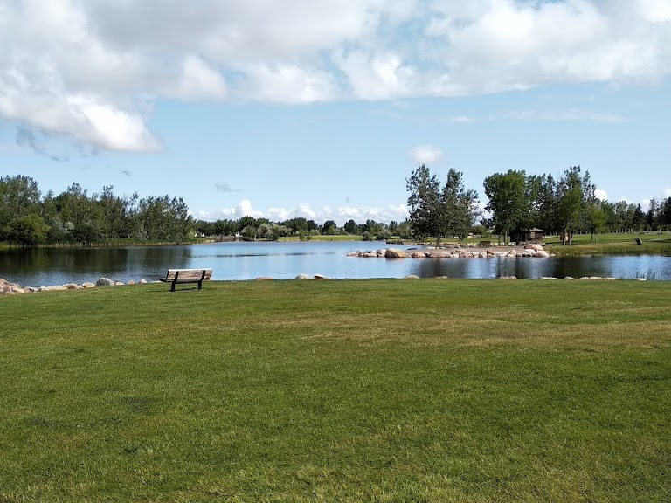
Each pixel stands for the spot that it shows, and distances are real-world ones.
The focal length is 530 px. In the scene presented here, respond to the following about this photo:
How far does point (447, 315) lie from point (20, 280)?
3833cm

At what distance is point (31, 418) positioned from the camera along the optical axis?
5803 millimetres

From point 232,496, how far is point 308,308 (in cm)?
986

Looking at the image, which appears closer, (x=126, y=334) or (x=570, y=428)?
(x=570, y=428)

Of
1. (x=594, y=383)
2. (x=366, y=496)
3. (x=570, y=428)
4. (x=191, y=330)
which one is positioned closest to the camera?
(x=366, y=496)

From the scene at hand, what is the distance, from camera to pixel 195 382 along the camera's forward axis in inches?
278

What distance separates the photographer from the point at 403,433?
17.3ft

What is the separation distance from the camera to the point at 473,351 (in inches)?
336

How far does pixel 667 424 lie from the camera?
17.9 ft

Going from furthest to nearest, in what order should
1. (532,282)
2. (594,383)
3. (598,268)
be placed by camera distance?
(598,268) > (532,282) > (594,383)

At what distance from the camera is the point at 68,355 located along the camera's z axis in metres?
8.67

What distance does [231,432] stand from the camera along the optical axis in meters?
5.33

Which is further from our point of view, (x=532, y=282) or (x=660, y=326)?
(x=532, y=282)

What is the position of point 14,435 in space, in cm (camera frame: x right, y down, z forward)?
(-330, 189, 536)

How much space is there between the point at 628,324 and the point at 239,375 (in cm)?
800

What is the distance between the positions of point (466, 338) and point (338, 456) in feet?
17.5

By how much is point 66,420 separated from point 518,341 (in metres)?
6.96

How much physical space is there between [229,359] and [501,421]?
432 cm

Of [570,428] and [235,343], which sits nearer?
[570,428]

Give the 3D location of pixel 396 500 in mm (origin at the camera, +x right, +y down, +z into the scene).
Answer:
(455, 1882, 4044)

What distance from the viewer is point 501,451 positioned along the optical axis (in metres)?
4.84

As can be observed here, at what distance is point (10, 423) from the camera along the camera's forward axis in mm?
5652

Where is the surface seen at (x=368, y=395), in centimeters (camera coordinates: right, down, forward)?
(39, 173, 645)
